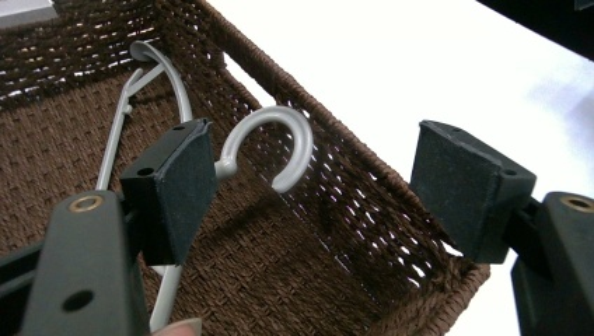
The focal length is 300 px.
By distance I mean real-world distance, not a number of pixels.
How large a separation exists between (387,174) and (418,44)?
37.8 cm

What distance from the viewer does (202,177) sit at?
10.1cm

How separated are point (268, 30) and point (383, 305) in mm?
371

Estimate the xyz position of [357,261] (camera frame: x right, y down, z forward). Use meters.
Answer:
(0.045, 0.068, 0.221)

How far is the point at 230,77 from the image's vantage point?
26.1 cm

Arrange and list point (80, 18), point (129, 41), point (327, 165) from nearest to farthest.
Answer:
point (327, 165) → point (80, 18) → point (129, 41)

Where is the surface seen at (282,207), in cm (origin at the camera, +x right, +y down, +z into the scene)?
(-1.1, 3.5, 26.3)

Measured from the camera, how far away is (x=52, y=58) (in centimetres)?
29.8

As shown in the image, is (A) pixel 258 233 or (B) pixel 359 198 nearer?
(B) pixel 359 198

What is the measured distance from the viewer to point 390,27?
0.470 meters

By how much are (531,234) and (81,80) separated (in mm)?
397

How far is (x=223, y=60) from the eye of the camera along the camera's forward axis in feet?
0.855

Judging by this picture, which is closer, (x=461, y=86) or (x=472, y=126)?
(x=472, y=126)

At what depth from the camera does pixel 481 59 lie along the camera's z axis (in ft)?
1.471

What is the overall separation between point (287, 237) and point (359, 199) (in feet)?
0.290

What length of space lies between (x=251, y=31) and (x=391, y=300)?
0.370 meters

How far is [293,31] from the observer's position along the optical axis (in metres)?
0.428

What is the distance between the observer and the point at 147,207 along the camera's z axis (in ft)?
0.253

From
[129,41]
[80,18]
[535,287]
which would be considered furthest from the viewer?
[129,41]

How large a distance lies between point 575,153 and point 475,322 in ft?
0.859

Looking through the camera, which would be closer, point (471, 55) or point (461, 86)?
point (461, 86)

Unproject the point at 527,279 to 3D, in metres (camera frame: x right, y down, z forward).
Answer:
(0.055, 0.026, 0.071)

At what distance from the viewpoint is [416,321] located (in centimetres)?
13.4
